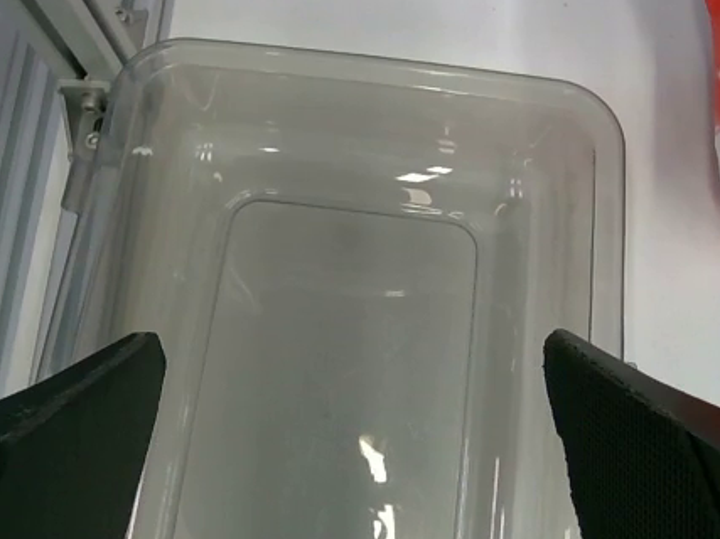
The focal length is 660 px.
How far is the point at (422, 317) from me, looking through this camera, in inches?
18 inches.
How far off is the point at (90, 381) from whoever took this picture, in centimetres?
11 centimetres.
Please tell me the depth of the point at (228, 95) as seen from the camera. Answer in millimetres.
423 millimetres.
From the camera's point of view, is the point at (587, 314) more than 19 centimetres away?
Yes.
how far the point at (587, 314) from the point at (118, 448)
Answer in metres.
0.30 metres.
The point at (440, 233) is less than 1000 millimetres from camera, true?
Yes.
